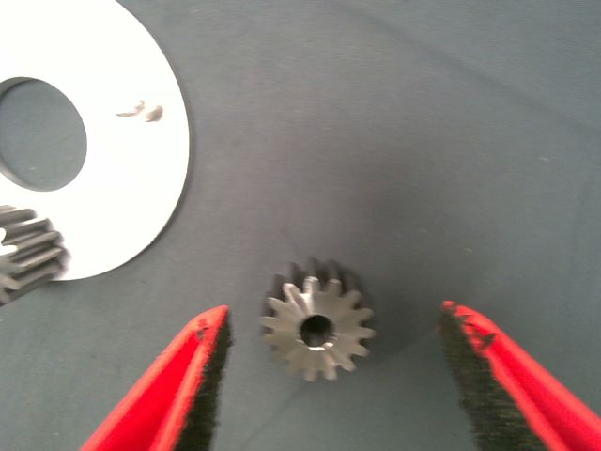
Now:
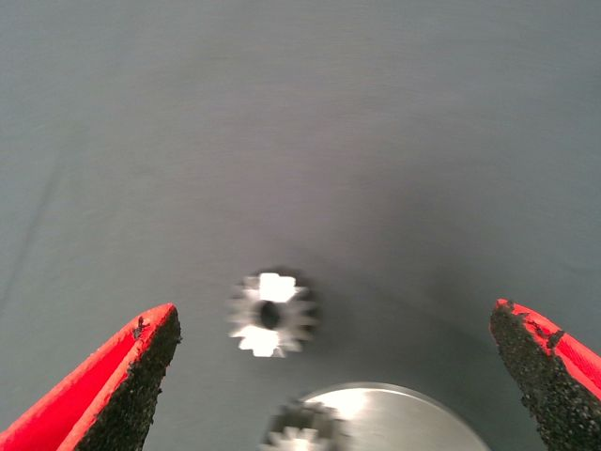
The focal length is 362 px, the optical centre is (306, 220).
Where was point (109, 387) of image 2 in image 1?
on the gripper
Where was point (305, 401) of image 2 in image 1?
out of view
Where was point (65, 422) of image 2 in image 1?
on the gripper
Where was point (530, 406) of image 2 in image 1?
on the gripper
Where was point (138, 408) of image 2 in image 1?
on the gripper
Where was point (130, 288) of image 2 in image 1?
out of view
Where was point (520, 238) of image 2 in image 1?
out of view
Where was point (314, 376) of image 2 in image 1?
out of view
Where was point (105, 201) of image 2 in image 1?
out of view
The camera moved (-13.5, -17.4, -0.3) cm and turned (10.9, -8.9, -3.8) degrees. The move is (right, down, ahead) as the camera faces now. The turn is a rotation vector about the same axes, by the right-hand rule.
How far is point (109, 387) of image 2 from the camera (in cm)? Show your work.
Same point in image 1: it moves with the camera, so can't triangulate
Depth ≈ 6.7 cm
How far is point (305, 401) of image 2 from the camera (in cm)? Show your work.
Same point in image 1: out of view, so can't triangulate
Depth ≈ 19.3 cm
